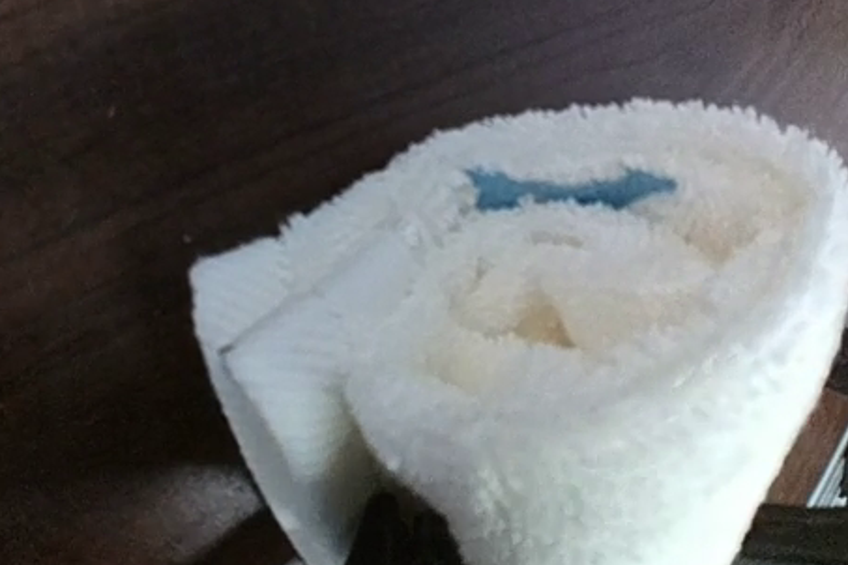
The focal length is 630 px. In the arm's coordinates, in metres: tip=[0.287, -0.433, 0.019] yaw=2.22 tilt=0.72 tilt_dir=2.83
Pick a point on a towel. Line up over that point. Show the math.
Towel: pixel (577, 440)
Where the gripper would land: (371, 495)
Offset right in the picture ~ -0.012 m, ignoring height (the point only appears right of the landing spot because of the viewpoint)
Offset up in the picture ~ 0.033 m
Picture right, in the arm's axes = (cos(yaw), sin(yaw)) = (cos(2.22), sin(2.22)) = (-0.605, 0.797)
Picture up, in the arm's axes = (-sin(yaw), cos(yaw)) = (-0.797, -0.605)
Move = offset right * picture right + offset up * picture up = -0.012 * (-0.605, 0.797) + 0.033 * (-0.797, -0.605) = (-0.019, -0.030) m
Goal = tip + move = (0.287, -0.433) + (-0.019, -0.030) = (0.268, -0.463) m
Length of the move = sqrt((-0.019)**2 + (-0.030)**2) = 0.036 m
Lined up before the move (within 0.02 m)? 0.036 >= 0.02, so no
